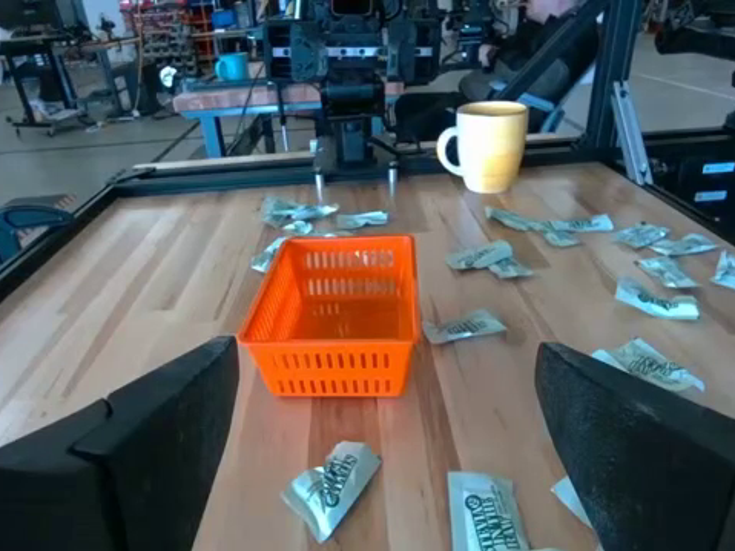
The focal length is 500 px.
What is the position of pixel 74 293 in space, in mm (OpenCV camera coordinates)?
(-294, 18, 486)

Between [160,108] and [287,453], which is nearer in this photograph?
[287,453]

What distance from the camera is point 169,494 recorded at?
78 mm

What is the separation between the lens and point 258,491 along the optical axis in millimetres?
277

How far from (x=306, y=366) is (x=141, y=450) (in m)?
0.24

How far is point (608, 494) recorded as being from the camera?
3.44 inches

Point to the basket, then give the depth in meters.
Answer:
[333,313], 0.432 meters

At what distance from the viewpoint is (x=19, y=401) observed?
1.154 feet

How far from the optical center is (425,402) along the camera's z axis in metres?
0.33

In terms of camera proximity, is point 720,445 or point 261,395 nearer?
point 720,445

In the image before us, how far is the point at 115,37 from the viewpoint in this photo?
4.27 metres

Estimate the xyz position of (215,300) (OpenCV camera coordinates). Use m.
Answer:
(-0.143, 0.023, 0.462)

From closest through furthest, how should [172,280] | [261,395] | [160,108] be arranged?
[261,395], [172,280], [160,108]

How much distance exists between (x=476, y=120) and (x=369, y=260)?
286 millimetres

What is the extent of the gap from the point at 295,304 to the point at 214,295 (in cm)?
9.5

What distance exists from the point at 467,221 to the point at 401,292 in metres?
0.18

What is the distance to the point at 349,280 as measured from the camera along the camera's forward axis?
1.439 ft

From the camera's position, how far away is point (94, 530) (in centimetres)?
6.0
